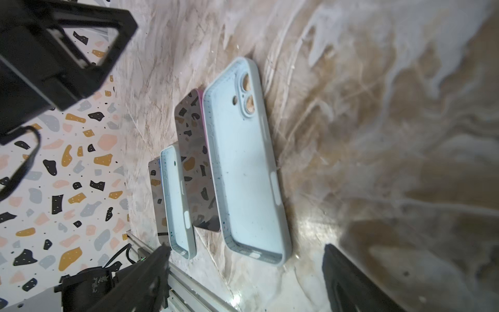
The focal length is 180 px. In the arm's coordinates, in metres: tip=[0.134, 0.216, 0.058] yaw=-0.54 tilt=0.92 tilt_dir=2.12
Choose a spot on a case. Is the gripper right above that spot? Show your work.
Case: at (255, 231)
Where the gripper would land: (290, 227)
Offset right in the picture ≈ -0.033 m
Offset up in the picture ≈ -0.015 m
Picture right, in the arm's axes = (cos(yaw), sin(yaw)) = (cos(-0.54), sin(-0.54)) = (0.858, -0.514)
Picture up, in the arm's axes = (-sin(yaw), cos(yaw)) = (0.514, 0.858)
Move = offset right × picture right + offset up × picture up = -0.033 × (0.858, -0.514) + (-0.015) × (0.514, 0.858) = (-0.036, 0.004) m
Goal = tip + move = (0.134, 0.216) + (-0.036, 0.004) = (0.098, 0.220) m
Length of the move = √((-0.036)² + 0.004²) = 0.036 m
Lined up (within 0.02 m)? 0.036 ≥ 0.02, so no
